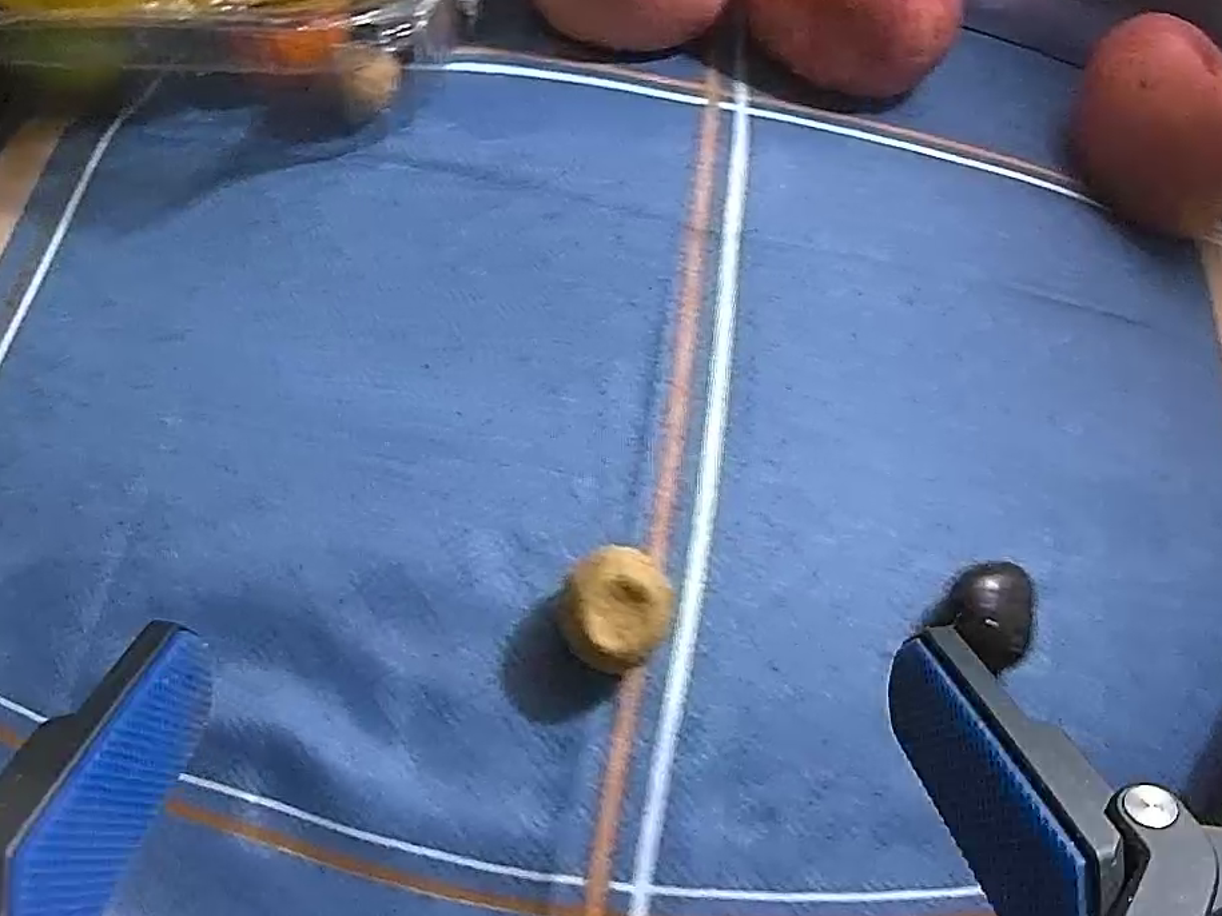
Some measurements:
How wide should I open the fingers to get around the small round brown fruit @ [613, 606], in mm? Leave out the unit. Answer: 25
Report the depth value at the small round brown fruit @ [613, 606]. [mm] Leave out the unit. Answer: 163
